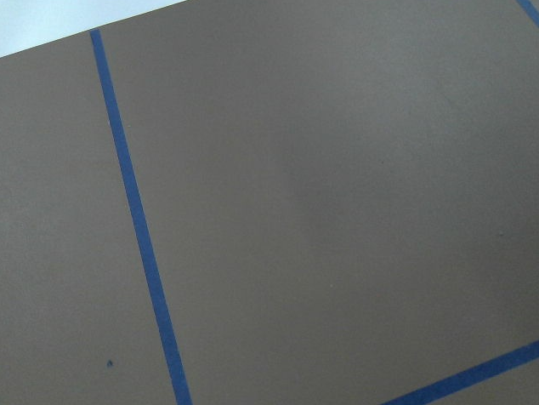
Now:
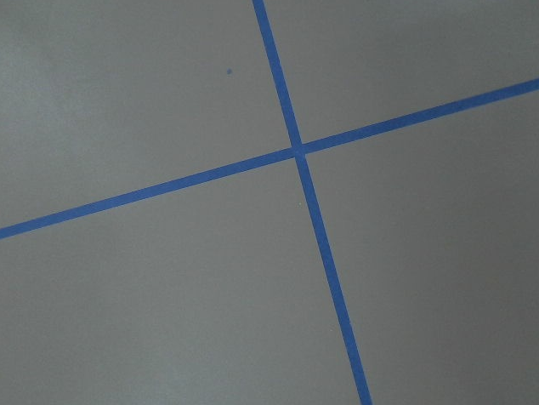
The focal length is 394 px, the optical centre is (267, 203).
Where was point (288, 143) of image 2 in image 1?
out of view
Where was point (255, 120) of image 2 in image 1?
out of view
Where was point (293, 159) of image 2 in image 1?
out of view
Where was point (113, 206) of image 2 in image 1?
out of view
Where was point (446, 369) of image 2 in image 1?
out of view
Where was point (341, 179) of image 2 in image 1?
out of view
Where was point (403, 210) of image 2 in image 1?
out of view
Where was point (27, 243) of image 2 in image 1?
out of view
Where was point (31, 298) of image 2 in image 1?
out of view
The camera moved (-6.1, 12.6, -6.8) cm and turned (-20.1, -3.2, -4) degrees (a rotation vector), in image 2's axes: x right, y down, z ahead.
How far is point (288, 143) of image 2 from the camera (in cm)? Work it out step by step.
In image 1: out of view, so can't triangulate
Depth by eye ≈ 37.5 cm
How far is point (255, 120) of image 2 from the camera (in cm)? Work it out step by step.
In image 1: out of view, so can't triangulate
Depth by eye ≈ 37.8 cm
